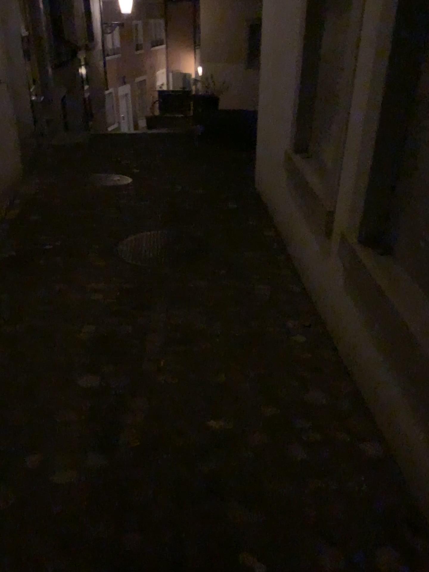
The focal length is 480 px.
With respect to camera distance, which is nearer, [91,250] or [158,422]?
[158,422]

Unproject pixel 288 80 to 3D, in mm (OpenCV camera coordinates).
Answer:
(519, -1386, 3311)

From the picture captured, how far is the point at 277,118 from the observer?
3.79m

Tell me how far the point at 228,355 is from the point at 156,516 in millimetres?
941

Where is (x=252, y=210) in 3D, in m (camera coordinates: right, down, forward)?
(0.37, -0.66, 4.52)

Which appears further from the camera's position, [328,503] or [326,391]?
[326,391]

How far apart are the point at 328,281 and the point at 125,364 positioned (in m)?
1.11

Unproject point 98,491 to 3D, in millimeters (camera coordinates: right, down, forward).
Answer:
(-384, 706, 1588)

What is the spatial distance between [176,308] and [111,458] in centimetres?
116

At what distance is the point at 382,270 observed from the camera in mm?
1811

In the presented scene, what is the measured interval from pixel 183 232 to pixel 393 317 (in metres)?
2.54

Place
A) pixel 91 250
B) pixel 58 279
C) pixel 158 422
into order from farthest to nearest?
pixel 91 250
pixel 58 279
pixel 158 422

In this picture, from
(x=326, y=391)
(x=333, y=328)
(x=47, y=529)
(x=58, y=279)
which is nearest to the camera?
(x=47, y=529)

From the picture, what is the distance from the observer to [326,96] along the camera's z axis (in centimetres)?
276

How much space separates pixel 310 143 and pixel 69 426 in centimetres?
224

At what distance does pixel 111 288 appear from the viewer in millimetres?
2973

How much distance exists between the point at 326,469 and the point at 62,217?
333cm

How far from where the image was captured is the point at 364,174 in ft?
6.31

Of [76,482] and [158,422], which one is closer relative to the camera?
[76,482]

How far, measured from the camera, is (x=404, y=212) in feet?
5.83

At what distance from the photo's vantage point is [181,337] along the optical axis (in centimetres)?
248

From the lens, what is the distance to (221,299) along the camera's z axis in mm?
2855

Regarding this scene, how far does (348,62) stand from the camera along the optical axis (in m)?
2.17
